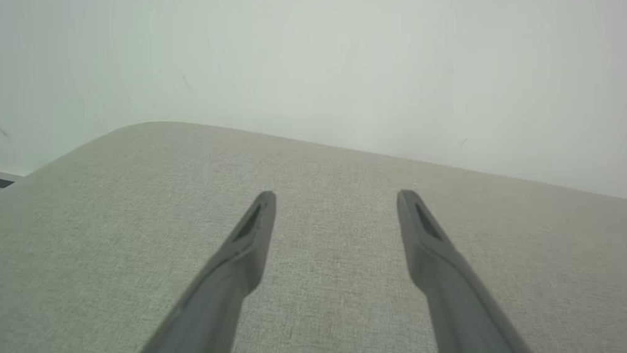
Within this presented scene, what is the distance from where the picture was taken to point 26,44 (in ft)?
2.10

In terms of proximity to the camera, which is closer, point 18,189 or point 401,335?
point 401,335

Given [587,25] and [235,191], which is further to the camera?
[587,25]

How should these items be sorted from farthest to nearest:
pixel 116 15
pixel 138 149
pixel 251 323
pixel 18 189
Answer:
pixel 116 15 → pixel 138 149 → pixel 18 189 → pixel 251 323

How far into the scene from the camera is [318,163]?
0.41 m

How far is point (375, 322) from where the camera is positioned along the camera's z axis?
0.21m

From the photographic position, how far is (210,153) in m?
0.40

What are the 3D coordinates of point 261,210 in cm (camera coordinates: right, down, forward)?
(-1.7, 1.1, 9.9)

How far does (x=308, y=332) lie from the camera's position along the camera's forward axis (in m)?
0.20

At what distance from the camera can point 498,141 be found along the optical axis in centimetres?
61.9

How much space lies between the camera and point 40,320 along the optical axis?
190 mm

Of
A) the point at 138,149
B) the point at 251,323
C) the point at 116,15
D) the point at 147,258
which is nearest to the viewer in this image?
the point at 251,323

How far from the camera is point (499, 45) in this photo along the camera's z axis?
0.54m

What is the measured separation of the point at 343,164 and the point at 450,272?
1.132 ft

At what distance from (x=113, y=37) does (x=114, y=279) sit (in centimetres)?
58.6

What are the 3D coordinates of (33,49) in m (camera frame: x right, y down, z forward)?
(-0.582, -0.265, 0.642)

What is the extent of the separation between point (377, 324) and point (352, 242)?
79 millimetres

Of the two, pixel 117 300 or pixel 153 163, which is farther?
pixel 153 163

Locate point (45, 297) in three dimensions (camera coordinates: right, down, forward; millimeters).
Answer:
(-182, 82, 203)

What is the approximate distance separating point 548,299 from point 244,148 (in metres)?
0.38

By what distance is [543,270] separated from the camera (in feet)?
0.87

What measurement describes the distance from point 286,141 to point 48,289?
33.6cm

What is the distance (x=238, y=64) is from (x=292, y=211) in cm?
42.6
